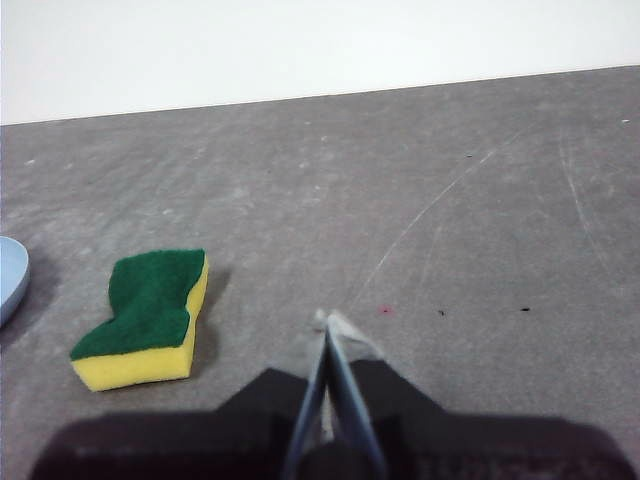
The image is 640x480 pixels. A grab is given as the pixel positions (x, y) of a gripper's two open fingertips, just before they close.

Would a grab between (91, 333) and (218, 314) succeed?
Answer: Yes

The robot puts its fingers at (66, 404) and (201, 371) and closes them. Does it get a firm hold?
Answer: No

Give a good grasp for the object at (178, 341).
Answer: [[98, 316], [217, 306]]

